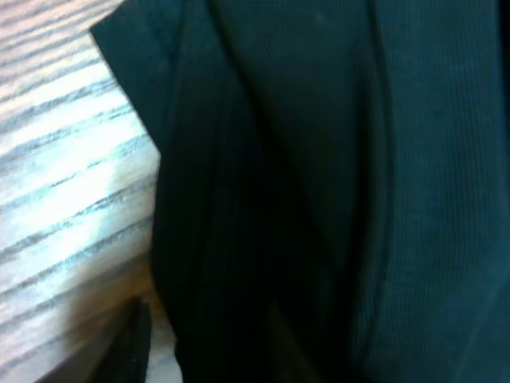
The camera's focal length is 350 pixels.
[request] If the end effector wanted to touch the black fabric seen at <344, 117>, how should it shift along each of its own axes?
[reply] Right 3.2 centimetres, up 5.3 centimetres, forward 0.7 centimetres.
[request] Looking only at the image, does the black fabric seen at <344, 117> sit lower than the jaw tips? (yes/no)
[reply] No.
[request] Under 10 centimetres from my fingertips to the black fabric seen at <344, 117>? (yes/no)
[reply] Yes.
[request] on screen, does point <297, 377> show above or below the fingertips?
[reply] Below.
